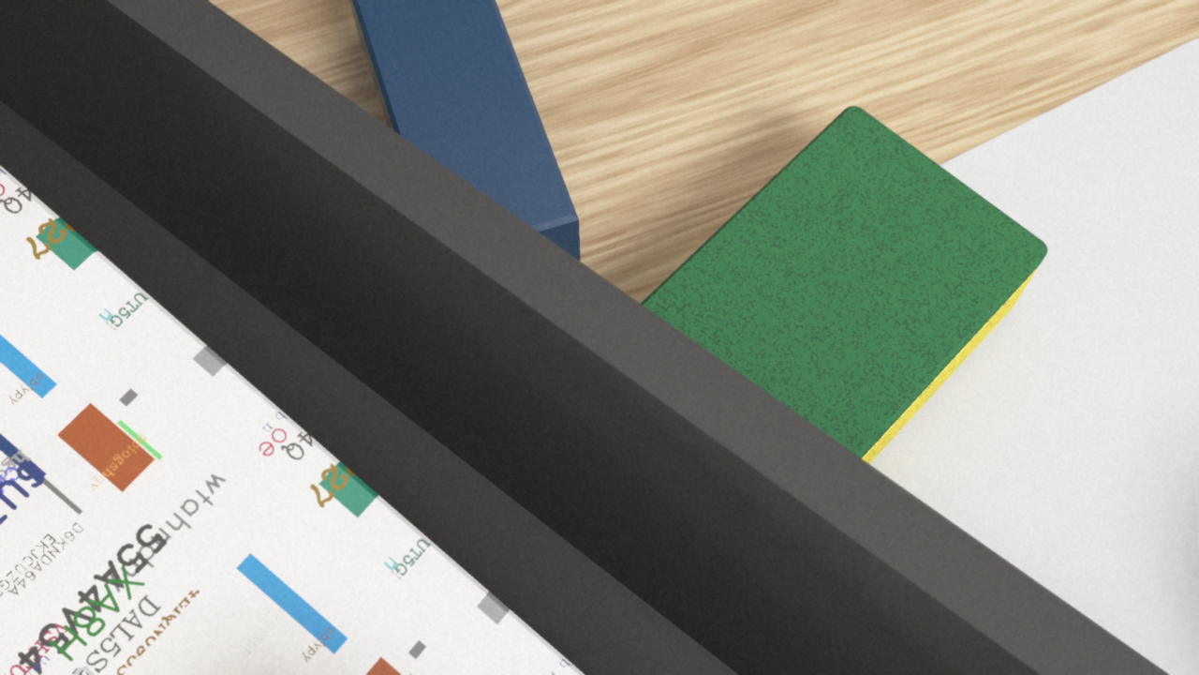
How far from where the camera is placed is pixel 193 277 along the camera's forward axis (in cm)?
32.8

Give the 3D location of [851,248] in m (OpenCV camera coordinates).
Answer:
(0.058, -0.020, 0.300)

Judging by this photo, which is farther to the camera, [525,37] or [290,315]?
[525,37]

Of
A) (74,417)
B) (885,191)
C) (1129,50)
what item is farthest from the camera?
(1129,50)

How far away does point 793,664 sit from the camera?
0.813 feet

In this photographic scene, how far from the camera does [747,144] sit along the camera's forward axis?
1.143 ft

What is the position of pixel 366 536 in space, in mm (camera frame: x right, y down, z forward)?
(-38, 33, 213)

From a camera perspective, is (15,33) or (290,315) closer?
(15,33)

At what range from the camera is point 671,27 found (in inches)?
14.37

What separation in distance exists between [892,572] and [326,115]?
0.366 ft

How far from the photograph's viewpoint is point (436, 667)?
0.209m

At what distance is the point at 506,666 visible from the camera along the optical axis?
21.2 centimetres

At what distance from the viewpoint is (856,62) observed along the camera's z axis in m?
0.360

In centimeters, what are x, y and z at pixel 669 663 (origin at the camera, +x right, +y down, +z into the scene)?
(1.5, 7.2, 28.6)

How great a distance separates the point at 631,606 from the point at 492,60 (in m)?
0.133

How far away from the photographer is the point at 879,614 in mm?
194

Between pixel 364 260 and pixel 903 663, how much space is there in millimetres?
115

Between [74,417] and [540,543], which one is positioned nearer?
[74,417]

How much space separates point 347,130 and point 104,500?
0.230 ft

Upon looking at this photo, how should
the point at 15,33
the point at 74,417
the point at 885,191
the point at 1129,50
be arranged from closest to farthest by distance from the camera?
the point at 74,417 < the point at 15,33 < the point at 885,191 < the point at 1129,50

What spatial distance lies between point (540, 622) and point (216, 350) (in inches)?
4.13

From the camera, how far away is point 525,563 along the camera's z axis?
0.971 feet
